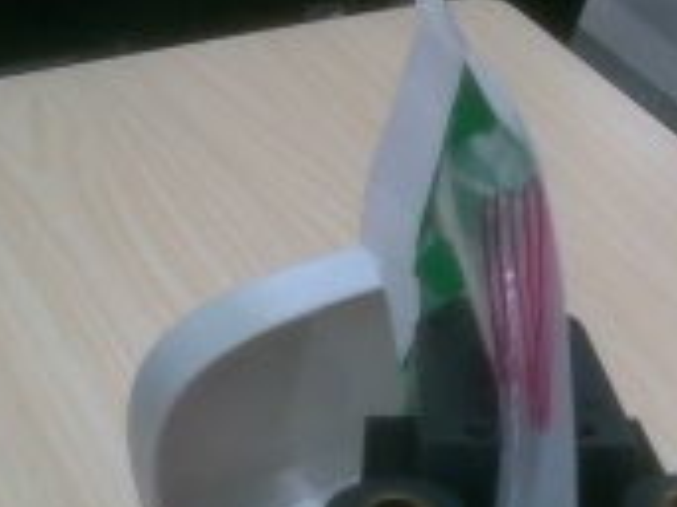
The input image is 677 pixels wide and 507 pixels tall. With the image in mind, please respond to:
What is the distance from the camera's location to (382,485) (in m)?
0.074

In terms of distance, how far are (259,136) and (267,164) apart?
0.023 metres

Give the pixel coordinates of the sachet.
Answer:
[457,168]

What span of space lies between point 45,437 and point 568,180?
0.306 m

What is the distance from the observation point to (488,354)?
9.3 cm

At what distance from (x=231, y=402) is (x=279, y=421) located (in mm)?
16

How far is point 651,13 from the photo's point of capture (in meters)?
2.068

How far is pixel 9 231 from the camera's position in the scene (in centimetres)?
40.0

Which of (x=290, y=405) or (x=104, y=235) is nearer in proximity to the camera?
(x=290, y=405)

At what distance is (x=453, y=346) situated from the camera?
9.9cm

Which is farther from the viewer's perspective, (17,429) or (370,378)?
(17,429)

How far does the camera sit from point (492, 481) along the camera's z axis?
7.9 cm

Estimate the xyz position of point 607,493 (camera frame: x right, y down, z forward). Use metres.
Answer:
(0.025, 0.022, 0.077)

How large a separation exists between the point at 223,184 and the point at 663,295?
0.751 ft

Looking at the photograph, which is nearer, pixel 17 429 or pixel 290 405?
pixel 290 405

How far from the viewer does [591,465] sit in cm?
7.8

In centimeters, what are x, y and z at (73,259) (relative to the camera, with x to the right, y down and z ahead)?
(-11.6, 0.3, 39.3)

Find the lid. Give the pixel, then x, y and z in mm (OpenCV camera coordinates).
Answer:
(251, 409), at (-15, 28, 156)

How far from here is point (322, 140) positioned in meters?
0.476
